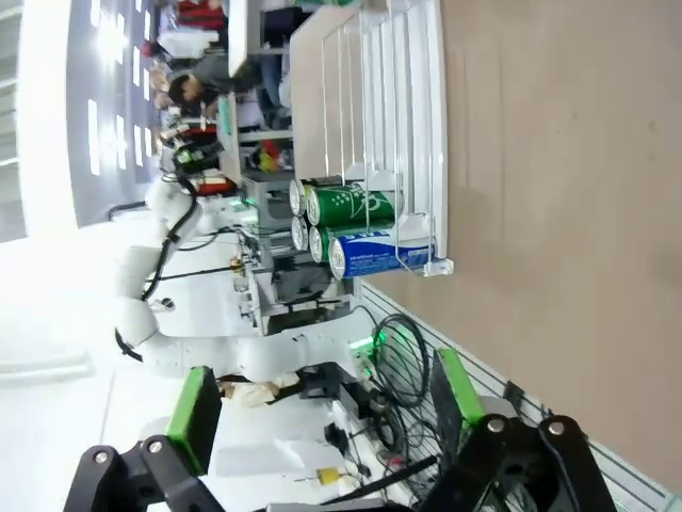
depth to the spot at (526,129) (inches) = 13.1
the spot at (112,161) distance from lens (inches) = 205.6
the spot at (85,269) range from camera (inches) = 153.5
